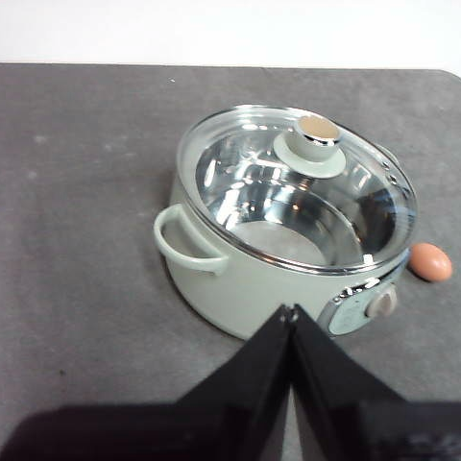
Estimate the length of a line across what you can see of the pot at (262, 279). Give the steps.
True span ≈ 21.9 cm
Edge pixels: (171, 198), (407, 259)
Apparent span = √((407 − 171)² + (259 − 198)²) = 244 px
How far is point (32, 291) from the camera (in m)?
0.411
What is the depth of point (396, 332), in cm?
49.1
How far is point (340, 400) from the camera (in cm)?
7.8
